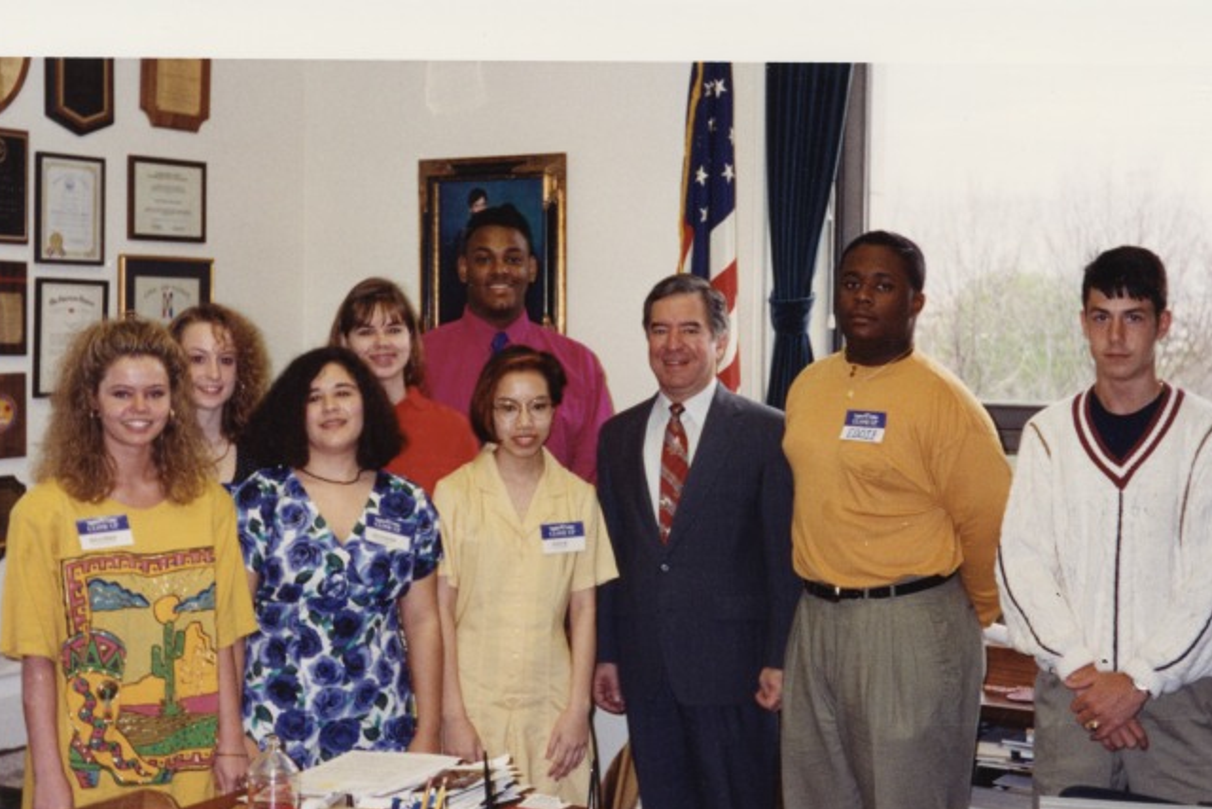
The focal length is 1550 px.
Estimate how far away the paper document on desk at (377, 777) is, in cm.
296.9
